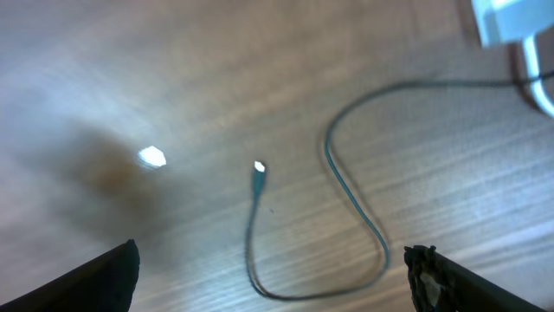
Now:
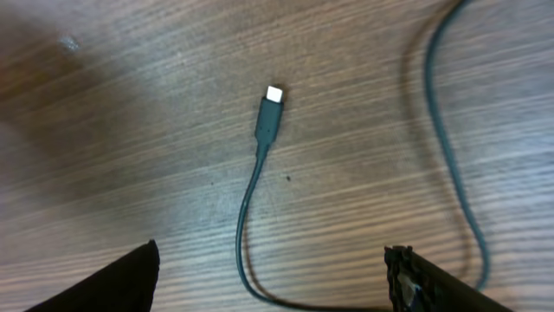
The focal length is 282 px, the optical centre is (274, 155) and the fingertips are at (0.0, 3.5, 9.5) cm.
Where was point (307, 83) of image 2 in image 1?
[275, 161]
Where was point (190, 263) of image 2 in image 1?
[216, 276]
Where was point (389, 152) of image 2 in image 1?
[320, 191]
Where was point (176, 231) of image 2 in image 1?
[207, 254]
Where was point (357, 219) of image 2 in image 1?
[313, 232]
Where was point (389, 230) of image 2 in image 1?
[332, 236]
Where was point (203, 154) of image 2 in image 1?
[223, 202]
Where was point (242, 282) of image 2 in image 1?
[251, 286]
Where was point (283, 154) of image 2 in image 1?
[267, 197]
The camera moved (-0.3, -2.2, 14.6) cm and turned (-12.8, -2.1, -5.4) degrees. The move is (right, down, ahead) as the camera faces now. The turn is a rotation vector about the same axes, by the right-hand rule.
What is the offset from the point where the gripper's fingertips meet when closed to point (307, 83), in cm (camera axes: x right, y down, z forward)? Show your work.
Match in image 1: (275, 161)
Lens distortion: small
Corrected for the turn = (275, 161) rotated by (12.8, 2.1, 5.4) degrees = (288, 98)
Shift in x = 288 - 307 = -19 px
Pixels from centre = 288 - 274 = 14 px
Depth = (focal length * move right - pixels from centre * move ahead) / shift = (282 * (-0.3) - 14 * 14.6) / (-19) = (-84.6 - 204.4) / (-19) = -289 / (-19) = 15.2 cm
Right of the camera = (x - centre x) * depth / focal length = (307 - 274) * 15.2 / 282 = 1.8 cm
Down from the camera = (y - centre y) * depth / focal length = (83 - 155) * 15.2 / 282 = -3.9 cm
Offset = (right, down, depth) - fingertips = (1.8, -3.9, 15.2) - (0.0, 3.5, 9.5) = (1.8, -7.4, 5.7) cm
Between the fingers? no
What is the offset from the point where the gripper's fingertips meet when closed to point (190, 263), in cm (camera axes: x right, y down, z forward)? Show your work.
Match in image 1: (216, 276)
Lens distortion: small
Corrected for the turn = (216, 276) rotated by (12.8, 2.1, 5.4) degrees = (223, 201)
Shift in y = 201 - 263 = -62 px
Pixels from centre = 201 - 155 = 46 px
Depth = (focal length * move down - pixels from centre * move ahead) / shift = (282 * (-2.2) - 46 * 14.6) / (-62) = (-620.4 - 671.6) / (-62) = -1292 / (-62) = 20.8 cm
Right of the camera = (x - centre x) * depth / focal length = (190 - 274) * 20.8 / 282 = -6.2 cm
Down from the camera = (y - centre y) * depth / focal length = (263 - 155) * 20.8 / 282 = 8.0 cm
Offset = (right, down, depth) - fingertips = (-6.2, 8.0, 20.8) - (0.0, 3.5, 9.5) = (-6.2, 4.5, 11.3) cm
Between the fingers? no
